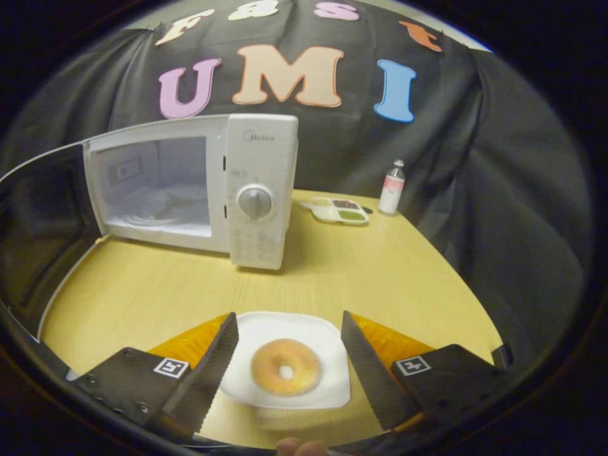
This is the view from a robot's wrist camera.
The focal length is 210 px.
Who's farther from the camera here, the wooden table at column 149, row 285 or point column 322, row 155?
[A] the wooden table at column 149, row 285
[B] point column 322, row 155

[B]

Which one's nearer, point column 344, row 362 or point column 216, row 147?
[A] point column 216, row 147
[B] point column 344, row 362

[B]

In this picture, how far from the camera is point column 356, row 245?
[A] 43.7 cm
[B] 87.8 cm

[A]

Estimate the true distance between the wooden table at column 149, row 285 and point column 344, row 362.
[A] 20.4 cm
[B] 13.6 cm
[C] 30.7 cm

[C]

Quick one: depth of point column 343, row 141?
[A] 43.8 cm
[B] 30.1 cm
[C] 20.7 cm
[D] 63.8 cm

[D]

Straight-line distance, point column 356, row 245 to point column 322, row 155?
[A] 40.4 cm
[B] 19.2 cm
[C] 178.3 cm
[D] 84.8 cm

[A]

